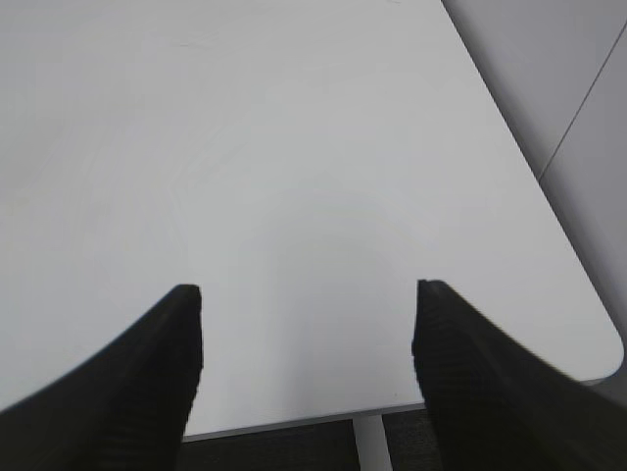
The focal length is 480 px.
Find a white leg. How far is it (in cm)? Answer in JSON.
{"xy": [370, 442], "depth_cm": 88.6}
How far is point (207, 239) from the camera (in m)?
0.404
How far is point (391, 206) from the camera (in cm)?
42.0
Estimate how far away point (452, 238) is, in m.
0.399
